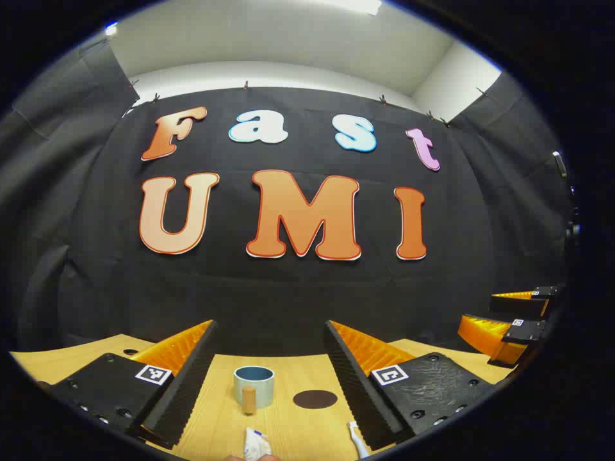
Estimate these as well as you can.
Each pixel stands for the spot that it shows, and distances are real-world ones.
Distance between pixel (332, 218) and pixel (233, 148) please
around 547 mm
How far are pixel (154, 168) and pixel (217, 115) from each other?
around 465 mm
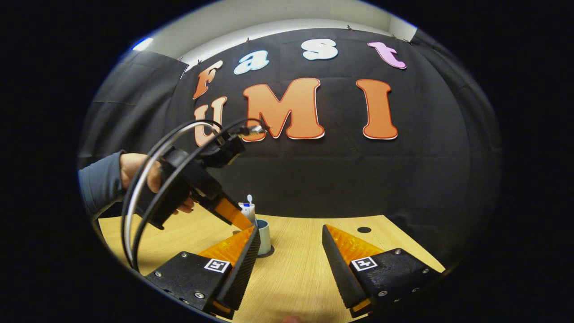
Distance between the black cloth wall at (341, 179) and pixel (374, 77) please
around 519 mm
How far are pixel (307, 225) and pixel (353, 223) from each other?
around 187 mm
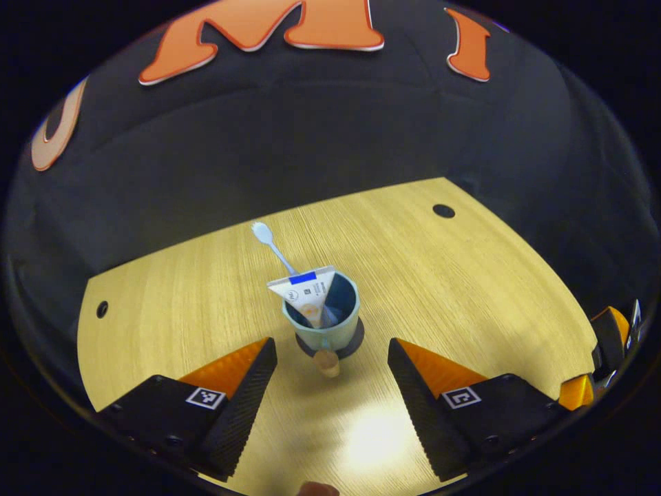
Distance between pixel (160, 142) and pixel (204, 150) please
around 81 mm
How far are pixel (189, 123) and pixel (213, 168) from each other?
around 106 mm
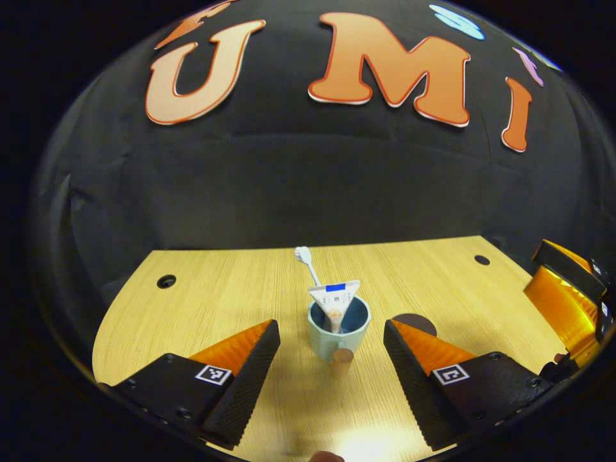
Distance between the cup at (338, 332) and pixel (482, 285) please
around 444 mm
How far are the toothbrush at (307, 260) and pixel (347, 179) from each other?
around 311 mm
